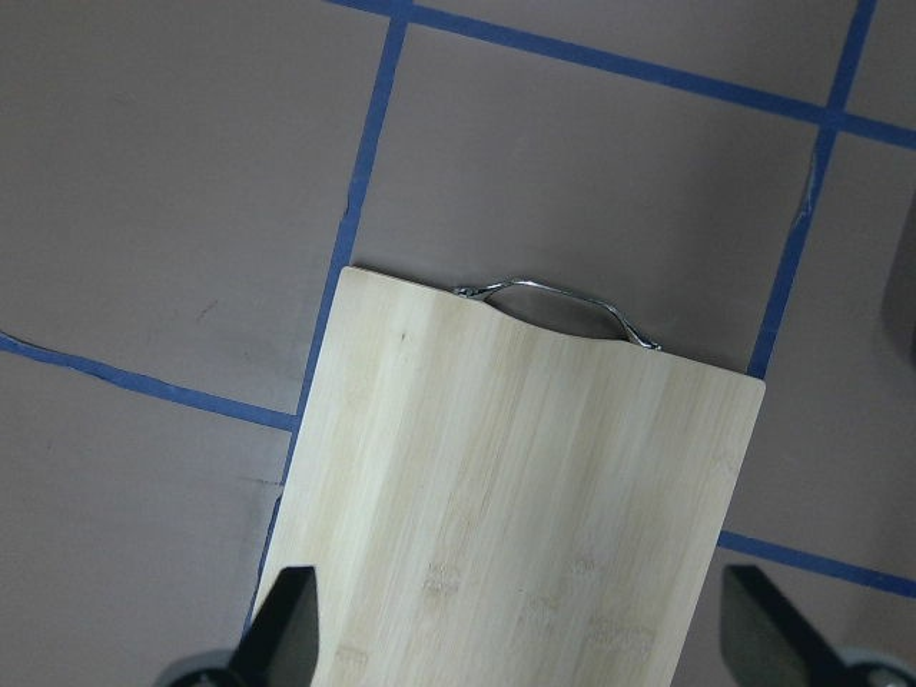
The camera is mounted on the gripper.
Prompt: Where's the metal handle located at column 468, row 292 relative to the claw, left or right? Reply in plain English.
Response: Horizontally, the metal handle located at column 468, row 292 is offset from the gripper to the left.

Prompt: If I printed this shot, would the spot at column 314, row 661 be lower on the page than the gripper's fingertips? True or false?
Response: True.

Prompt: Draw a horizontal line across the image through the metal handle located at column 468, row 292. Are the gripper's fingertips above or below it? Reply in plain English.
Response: The gripper's fingertips appear below the metal handle located at column 468, row 292 in the image.

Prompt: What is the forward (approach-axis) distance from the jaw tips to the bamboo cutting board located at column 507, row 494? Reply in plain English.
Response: Looking down the gripper's axis, the fingertips are behind the bamboo cutting board located at column 507, row 494 by 204mm.

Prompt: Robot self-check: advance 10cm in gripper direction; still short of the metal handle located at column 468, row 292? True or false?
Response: True.

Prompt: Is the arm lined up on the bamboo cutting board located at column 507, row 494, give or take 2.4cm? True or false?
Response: False.

